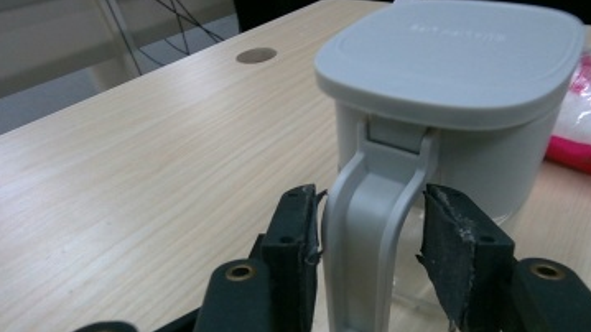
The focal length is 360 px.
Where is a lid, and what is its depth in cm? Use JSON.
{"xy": [448, 63], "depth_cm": 10.2}
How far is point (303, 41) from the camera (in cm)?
45.4
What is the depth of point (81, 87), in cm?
166.4
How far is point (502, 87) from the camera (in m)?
0.09
